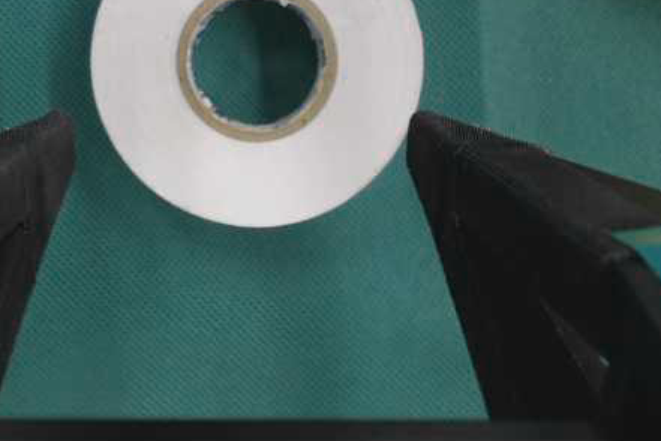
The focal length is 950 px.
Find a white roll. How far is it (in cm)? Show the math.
Location: (282, 171)
Edges: (92, 62), (421, 62)
Size in pixels = 421 − 92 = 329 px
Physical size ≈ 7.5 cm
Distance from the camera = focal length × physical size ÷ size in pixels = 950 × 7.5 ÷ 329 = 21.7 cm
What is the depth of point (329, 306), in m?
0.236
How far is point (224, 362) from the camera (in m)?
0.236
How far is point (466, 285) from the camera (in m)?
0.138
